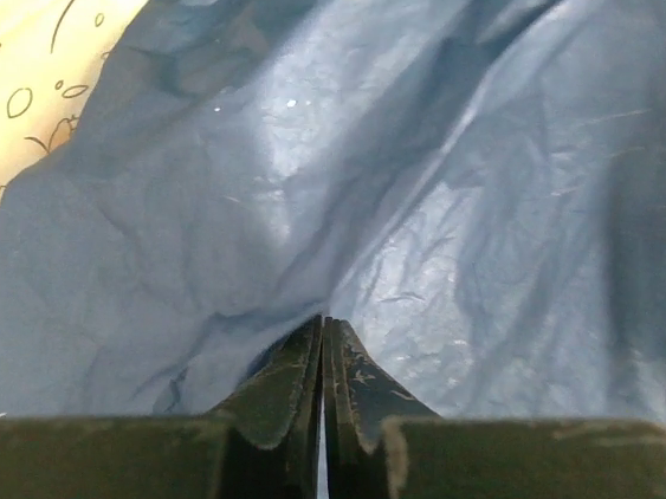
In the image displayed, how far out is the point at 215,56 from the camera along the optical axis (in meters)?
0.16

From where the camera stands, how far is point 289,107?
0.17 meters

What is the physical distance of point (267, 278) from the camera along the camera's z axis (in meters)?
0.17

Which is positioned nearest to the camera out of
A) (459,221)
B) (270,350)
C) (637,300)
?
(270,350)

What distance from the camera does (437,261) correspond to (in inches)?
7.41

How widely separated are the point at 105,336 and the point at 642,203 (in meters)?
0.21

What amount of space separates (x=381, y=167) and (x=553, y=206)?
0.238 ft

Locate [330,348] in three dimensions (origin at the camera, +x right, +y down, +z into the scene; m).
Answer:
(-0.001, 0.023, 0.116)

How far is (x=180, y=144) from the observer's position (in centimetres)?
15.6

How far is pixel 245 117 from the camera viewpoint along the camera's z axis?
0.16 meters

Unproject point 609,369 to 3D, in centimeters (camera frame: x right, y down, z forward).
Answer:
(11.6, 5.0, 21.0)

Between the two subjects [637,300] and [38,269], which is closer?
[38,269]

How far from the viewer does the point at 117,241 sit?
155 mm

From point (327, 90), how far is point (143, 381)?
11.2 cm

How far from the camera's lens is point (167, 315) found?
159 millimetres

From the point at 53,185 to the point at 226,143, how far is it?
0.169 ft

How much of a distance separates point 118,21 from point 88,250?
68mm

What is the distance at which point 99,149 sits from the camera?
15.1cm

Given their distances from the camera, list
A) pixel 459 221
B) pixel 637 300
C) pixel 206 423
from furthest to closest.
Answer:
pixel 637 300
pixel 459 221
pixel 206 423

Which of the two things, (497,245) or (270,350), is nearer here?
(270,350)

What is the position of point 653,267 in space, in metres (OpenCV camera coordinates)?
(0.135, 0.008, 0.212)

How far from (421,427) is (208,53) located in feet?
0.51

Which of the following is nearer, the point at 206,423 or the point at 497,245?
the point at 206,423
